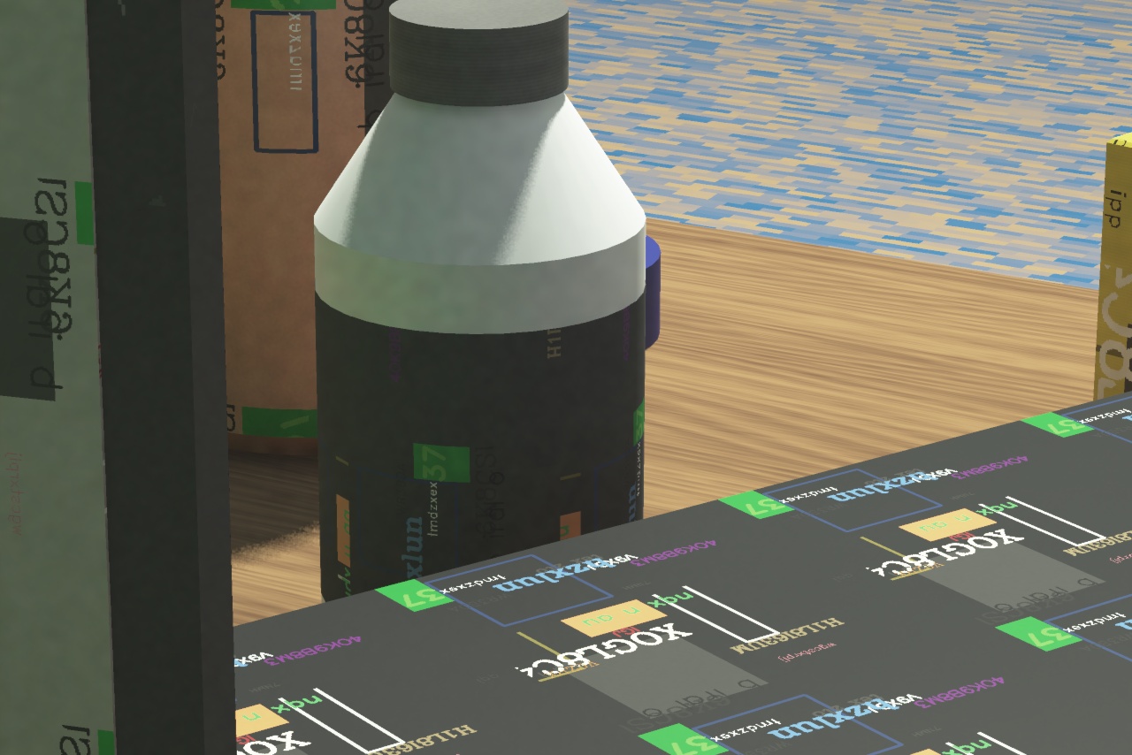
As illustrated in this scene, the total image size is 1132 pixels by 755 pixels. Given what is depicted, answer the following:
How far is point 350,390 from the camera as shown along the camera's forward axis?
609 millimetres

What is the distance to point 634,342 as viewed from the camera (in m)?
0.615

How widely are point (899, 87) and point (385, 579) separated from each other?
3123 millimetres

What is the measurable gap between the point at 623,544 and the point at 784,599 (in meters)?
0.032

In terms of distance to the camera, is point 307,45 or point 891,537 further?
point 307,45

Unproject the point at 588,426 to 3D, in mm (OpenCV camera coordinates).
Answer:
(4, 8, 608)

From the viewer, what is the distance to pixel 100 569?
33.9 centimetres

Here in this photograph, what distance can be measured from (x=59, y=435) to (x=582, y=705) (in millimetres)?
166

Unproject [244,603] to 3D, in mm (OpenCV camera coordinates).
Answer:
(-59, 42, 671)

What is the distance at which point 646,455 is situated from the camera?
29.40 inches

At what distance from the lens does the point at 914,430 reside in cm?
76.2

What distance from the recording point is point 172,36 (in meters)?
0.321

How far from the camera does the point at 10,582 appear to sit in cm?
34.2

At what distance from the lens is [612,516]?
618 mm

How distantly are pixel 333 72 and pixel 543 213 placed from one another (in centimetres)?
13.0

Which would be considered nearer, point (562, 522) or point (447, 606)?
point (447, 606)

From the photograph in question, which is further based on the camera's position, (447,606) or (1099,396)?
(1099,396)

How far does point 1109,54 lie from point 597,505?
3.289 meters

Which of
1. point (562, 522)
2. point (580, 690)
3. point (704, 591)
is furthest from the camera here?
point (562, 522)

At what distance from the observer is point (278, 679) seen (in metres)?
0.498

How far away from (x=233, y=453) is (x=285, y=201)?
0.189 ft

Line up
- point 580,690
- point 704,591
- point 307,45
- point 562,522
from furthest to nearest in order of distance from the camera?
point 307,45
point 562,522
point 704,591
point 580,690

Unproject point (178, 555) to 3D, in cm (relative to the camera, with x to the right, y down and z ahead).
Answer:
(-3.6, 1.6, 33.7)
